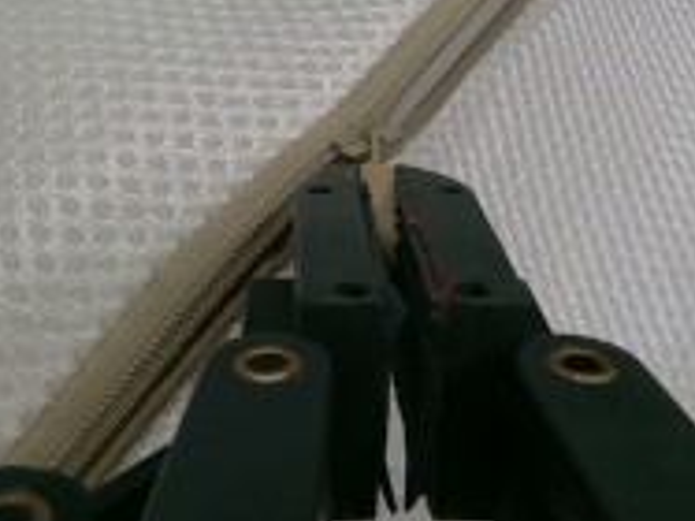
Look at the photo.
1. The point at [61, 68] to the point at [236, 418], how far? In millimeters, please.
92 mm or so.
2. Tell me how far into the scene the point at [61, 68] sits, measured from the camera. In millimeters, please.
133 mm or so.
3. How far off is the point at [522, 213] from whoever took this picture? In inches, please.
It's 6.3 in away.
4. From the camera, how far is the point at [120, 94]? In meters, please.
About 0.126 m.
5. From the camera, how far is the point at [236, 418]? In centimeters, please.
About 6.4 cm.
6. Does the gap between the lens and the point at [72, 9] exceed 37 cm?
no
